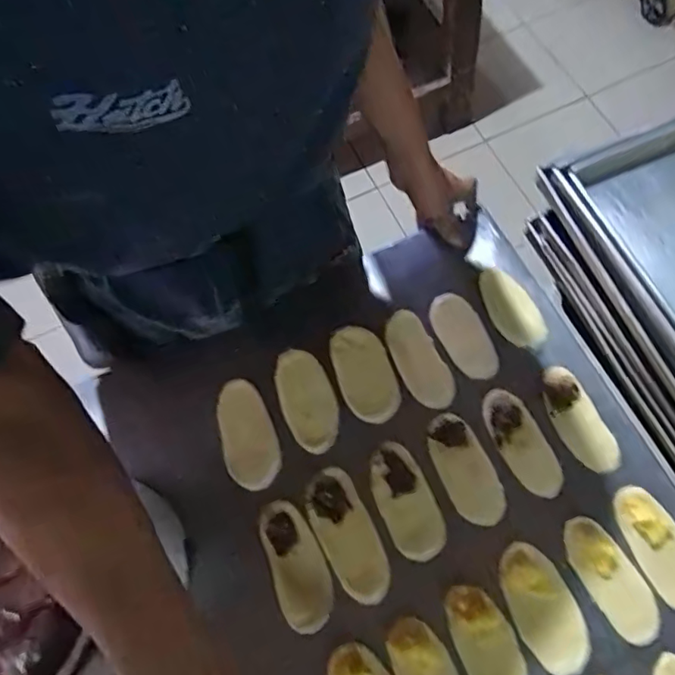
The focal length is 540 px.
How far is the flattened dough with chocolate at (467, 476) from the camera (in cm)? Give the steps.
Opposite edges: (439, 415), (494, 526)
Actual span ≈ 12.9 cm
Span in the image = √((494 − 439)² + (526 − 415)²) = 124 px
Distance from the camera = focal length × actual span ÷ span in the image = 540 × 12.9 ÷ 124 = 56.2 cm
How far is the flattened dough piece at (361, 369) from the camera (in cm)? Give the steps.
Opposite edges: (345, 326), (383, 422)
Actual span ≈ 11.5 cm
Span in the image = √((383 − 345)² + (422 − 326)²) = 103 px
Distance from the camera = focal length × actual span ÷ span in the image = 540 × 11.5 ÷ 103 = 60.3 cm
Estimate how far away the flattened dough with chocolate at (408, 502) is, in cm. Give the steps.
Opposite edges: (380, 445), (432, 559)
Actual span ≈ 12.8 cm
Span in the image = √((432 − 380)² + (559 − 445)²) = 125 px
Distance from the camera = focal length × actual span ÷ span in the image = 540 × 12.8 ÷ 125 = 55.3 cm
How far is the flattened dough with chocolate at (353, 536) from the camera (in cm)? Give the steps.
Opposite edges: (317, 474), (380, 602)
Actual span ≈ 14.5 cm
Span in the image = √((380 − 317)² + (602 − 474)²) = 143 px
Distance from the camera = focal length × actual span ÷ span in the image = 540 × 14.5 ÷ 143 = 54.8 cm
